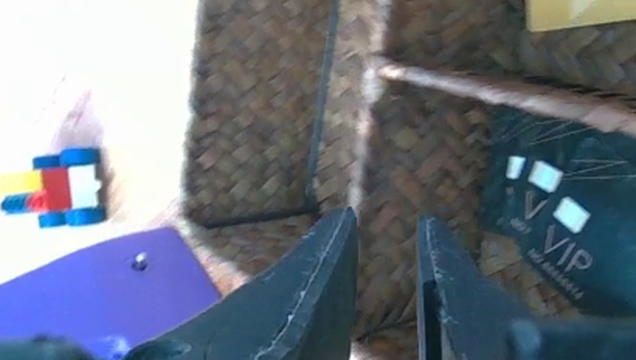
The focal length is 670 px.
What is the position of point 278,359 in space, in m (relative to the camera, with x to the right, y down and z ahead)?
(-0.004, 0.020, 0.076)

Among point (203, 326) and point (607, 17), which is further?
point (607, 17)

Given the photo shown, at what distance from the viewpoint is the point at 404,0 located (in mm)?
207

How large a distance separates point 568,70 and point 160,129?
0.316 m

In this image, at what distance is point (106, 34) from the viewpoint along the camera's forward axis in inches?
21.04

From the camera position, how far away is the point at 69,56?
1.947 ft

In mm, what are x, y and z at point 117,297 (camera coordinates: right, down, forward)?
(-117, 69, 417)

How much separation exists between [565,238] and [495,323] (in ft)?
0.521

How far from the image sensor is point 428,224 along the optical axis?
0.137 metres

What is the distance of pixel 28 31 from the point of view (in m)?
0.661

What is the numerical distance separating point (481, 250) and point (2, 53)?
1.986 ft

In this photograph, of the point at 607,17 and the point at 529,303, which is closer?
the point at 607,17

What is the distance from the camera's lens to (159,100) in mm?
480

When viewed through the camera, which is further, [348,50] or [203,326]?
[348,50]

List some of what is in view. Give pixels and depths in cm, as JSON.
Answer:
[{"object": "brown woven tray", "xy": [273, 87], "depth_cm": 31.9}]

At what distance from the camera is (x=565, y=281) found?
0.230 meters

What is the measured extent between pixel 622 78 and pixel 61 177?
43.7 cm

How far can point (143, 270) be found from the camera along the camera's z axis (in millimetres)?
438
